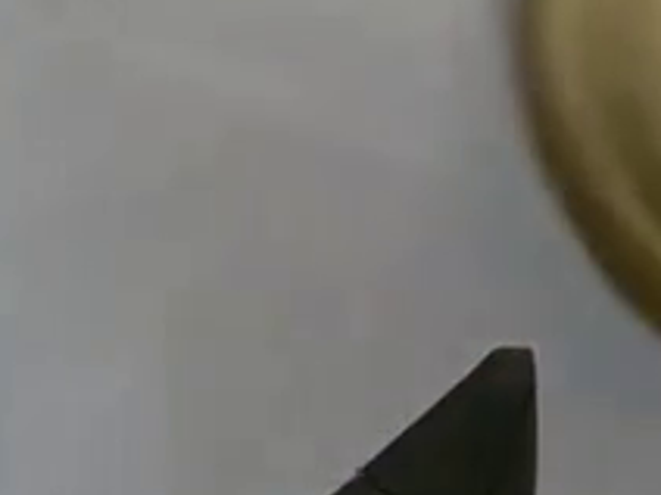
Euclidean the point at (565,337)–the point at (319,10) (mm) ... 58
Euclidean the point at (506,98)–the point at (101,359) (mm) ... 69
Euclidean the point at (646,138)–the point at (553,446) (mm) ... 49
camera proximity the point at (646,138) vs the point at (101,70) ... point at (646,138)
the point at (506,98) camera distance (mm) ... 141
